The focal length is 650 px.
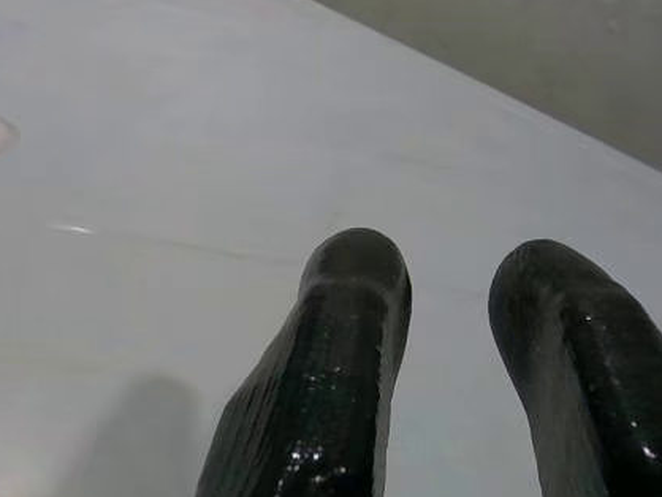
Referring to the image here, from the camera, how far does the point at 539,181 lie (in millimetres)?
385

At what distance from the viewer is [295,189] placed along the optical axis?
325 millimetres

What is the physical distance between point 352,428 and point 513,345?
40 millimetres

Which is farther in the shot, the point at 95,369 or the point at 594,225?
the point at 594,225

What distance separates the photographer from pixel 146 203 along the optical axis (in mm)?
291

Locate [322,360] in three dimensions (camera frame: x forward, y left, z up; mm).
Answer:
(65, 1, -11)

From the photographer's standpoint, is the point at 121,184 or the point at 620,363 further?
the point at 121,184

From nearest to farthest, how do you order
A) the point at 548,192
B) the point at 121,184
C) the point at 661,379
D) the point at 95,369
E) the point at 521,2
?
1. the point at 661,379
2. the point at 95,369
3. the point at 121,184
4. the point at 548,192
5. the point at 521,2

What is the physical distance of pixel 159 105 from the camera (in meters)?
0.386

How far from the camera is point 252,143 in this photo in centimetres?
36.3

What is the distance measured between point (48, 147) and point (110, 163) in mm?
31

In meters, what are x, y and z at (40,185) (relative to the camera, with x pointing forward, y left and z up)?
(0.290, 0.125, 0.028)

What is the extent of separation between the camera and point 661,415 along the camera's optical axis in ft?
0.194

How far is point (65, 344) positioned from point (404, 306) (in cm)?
16.0

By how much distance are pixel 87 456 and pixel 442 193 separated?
8.91 inches

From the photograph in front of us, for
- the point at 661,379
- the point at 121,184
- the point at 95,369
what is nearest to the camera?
the point at 661,379

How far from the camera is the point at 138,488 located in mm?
176

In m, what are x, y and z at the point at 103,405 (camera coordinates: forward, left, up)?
(0.196, 0.065, -0.045)

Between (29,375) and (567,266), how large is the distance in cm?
17.2

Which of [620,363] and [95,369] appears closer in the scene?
[620,363]

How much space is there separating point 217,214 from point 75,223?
57 millimetres

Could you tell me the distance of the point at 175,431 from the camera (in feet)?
0.630

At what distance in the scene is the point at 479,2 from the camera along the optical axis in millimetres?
779
